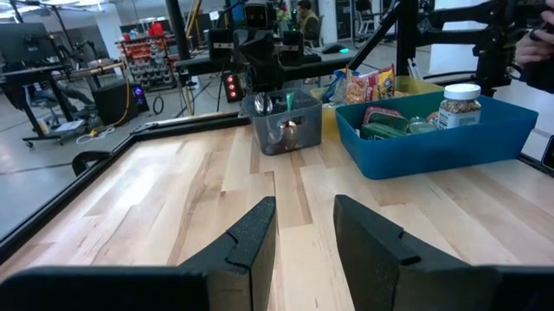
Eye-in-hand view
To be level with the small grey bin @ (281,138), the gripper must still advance 417mm.
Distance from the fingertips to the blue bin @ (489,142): 408mm.
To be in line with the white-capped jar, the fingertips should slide 249mm to the right.
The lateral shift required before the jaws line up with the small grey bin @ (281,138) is 8mm to the left.
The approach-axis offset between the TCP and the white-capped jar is 304mm.
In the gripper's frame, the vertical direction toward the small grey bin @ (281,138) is down.
